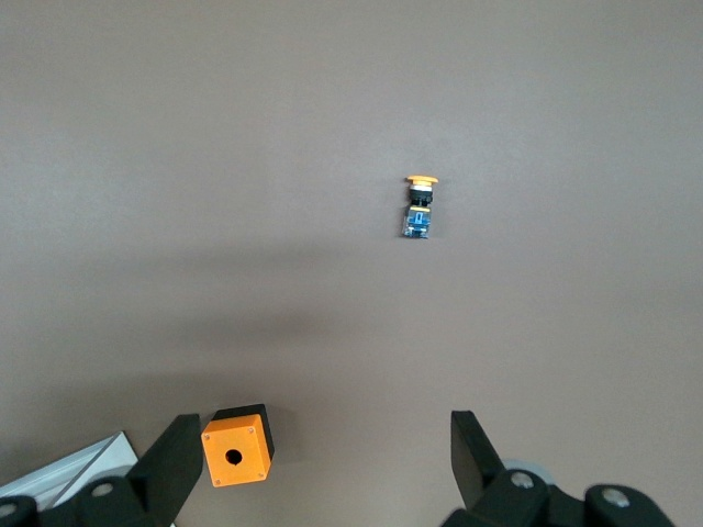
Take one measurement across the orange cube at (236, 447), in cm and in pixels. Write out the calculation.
Physical size ≈ 9.4 cm
Opposite edges: (231, 410), (242, 483)
Size in pixels = √((242 - 231)² + (483 - 410)²) = 74 px
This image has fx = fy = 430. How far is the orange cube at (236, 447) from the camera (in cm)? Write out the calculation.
Distance from the camera = focal length × physical size / size in pixels = 430 × 9.4 / 74 = 54.6 cm
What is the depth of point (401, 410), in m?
0.60
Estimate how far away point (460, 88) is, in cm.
53.8
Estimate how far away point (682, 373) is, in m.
0.59
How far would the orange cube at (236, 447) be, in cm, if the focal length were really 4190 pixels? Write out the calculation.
Distance from the camera = focal length × physical size / size in pixels = 4190 × 9.4 / 74 = 532.2 cm
